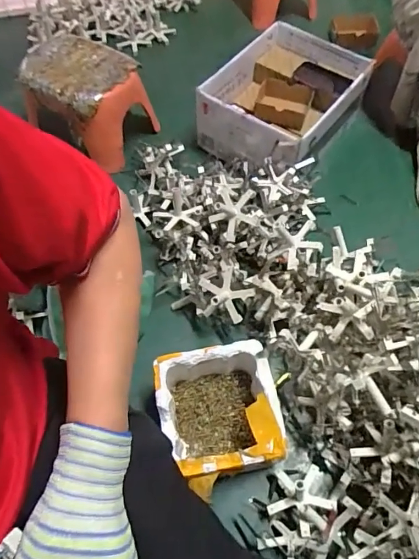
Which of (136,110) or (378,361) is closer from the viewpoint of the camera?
(378,361)

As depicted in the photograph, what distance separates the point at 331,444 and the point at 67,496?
0.56 meters

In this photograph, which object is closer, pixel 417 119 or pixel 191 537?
pixel 191 537

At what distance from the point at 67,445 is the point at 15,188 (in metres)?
0.20

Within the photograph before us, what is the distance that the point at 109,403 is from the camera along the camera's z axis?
1.151 feet

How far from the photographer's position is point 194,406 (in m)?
0.81

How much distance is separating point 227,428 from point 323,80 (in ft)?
2.92

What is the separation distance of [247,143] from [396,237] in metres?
0.41

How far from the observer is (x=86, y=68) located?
106.7 centimetres

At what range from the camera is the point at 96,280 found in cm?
36.9

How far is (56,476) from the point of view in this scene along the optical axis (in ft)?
1.04

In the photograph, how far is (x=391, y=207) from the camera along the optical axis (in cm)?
105.8

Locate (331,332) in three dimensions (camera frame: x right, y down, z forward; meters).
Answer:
(0.209, 0.091, 0.751)

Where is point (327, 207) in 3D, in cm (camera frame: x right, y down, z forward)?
(28.8, -17.6, 106.2)

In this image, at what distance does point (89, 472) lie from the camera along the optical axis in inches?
12.45

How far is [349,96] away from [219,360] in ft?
2.35

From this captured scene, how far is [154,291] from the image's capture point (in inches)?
37.75

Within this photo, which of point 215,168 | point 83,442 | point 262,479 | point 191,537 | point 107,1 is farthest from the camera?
point 107,1

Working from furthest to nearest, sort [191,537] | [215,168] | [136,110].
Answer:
1. [136,110]
2. [215,168]
3. [191,537]

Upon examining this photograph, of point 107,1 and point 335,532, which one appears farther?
point 107,1

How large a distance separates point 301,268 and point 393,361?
28.5 centimetres

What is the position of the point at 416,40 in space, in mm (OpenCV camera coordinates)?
(479, -553, 1010)

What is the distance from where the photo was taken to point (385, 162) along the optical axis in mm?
1126
